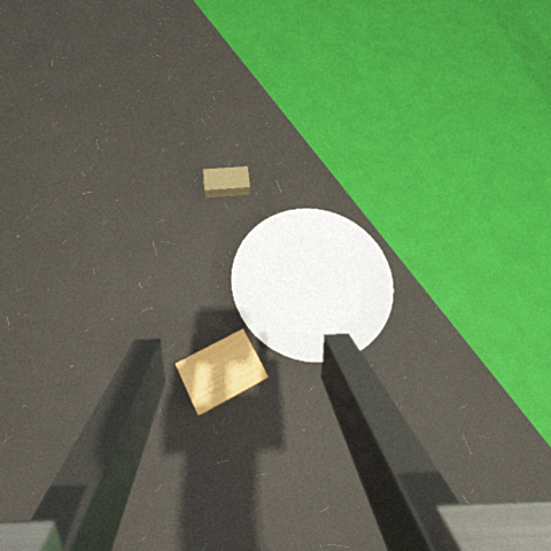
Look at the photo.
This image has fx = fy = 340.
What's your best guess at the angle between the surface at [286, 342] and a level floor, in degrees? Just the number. 25
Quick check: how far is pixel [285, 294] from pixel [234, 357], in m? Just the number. 0.10
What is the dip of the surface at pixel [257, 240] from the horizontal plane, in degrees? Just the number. 25
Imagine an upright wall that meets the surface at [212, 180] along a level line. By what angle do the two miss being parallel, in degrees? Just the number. 90
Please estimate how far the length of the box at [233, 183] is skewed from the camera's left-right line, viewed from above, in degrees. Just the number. 7
